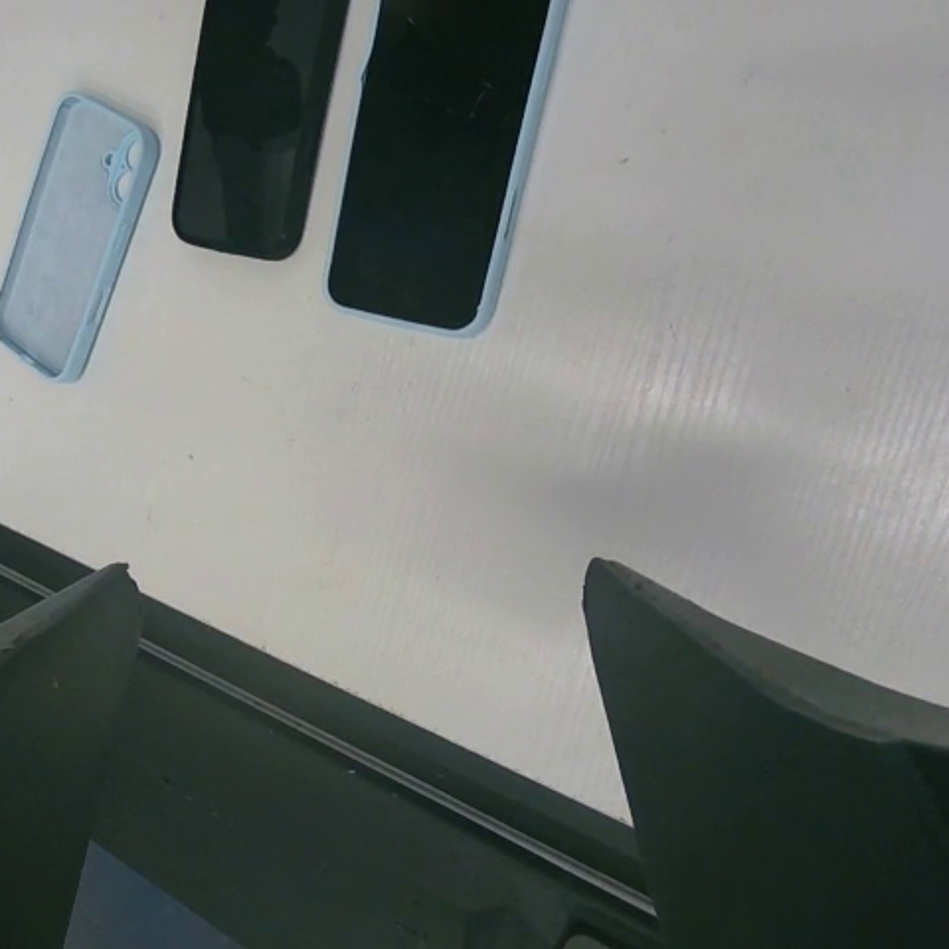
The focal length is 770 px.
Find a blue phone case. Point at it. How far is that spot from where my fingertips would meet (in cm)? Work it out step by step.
Where the fingertips would meet: at (360, 576), depth ≈ 14.9 cm
Blue phone case: at (99, 159), depth ≈ 42.2 cm
Forward = object depth - fingertip depth = 42.2 - 14.9 = 27.3 cm
Right of the fingertips ≈ -14.6 cm
Down from the fingertips ≈ -19.7 cm
Distance = √(forward² + right² + down²) = √(27.3² + (-14.6)² + (-19.7)²) = 36.7 cm
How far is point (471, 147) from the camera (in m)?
0.314
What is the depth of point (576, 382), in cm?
31.3
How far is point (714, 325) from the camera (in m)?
0.287
